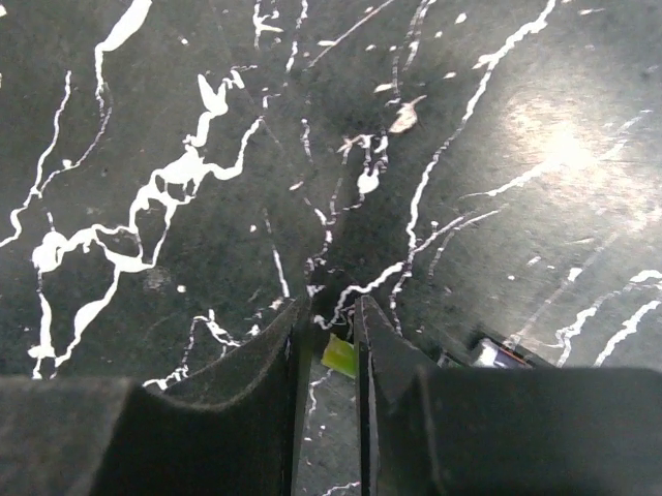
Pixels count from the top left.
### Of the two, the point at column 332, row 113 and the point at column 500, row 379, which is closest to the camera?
the point at column 500, row 379

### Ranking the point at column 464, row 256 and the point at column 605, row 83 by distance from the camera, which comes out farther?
the point at column 464, row 256

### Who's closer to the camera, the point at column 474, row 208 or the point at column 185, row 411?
the point at column 185, row 411

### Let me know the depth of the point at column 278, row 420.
~4.1 inches

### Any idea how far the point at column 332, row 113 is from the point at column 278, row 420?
~3.5 inches

